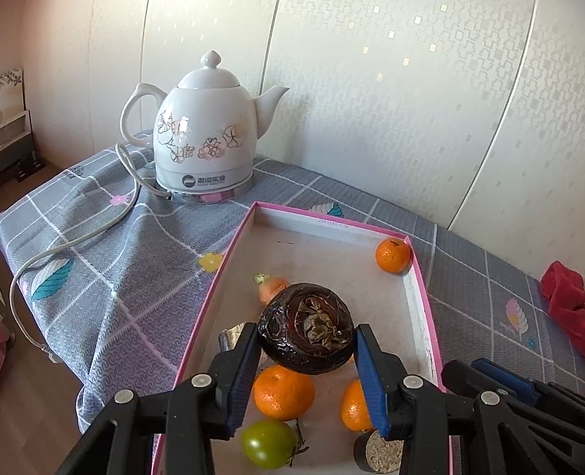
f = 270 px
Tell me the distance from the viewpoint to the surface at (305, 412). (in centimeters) The surface at (305, 412) sits about 15.8 cm away.
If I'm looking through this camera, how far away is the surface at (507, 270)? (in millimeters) The surface at (507, 270) sits about 340 mm away.
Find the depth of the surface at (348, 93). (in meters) Estimated at 0.368 m.
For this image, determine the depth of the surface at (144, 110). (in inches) About 22.5 in from the camera.
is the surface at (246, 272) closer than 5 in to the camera no
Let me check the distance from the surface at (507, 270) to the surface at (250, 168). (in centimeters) 44.7 cm
